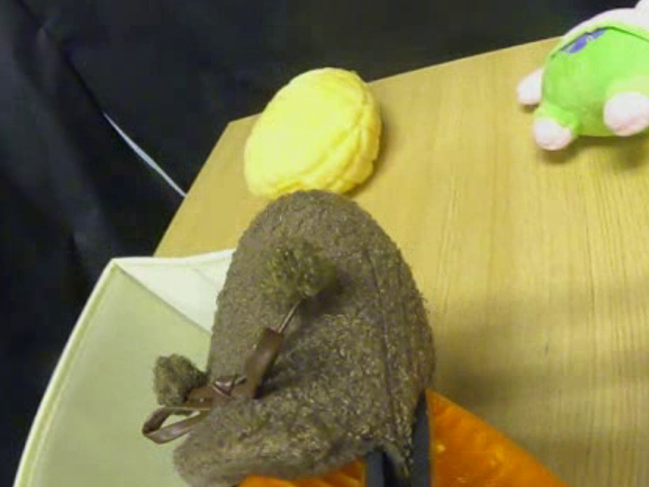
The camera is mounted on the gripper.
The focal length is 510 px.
Given the spot at pixel 458,169 and the spot at pixel 543,382, the farther one from the lens is the spot at pixel 458,169.
The distance from the camera to the spot at pixel 587,368 is 30.5 cm.
In this image, the depth of the spot at pixel 83,440 is roughly 30.0 cm.
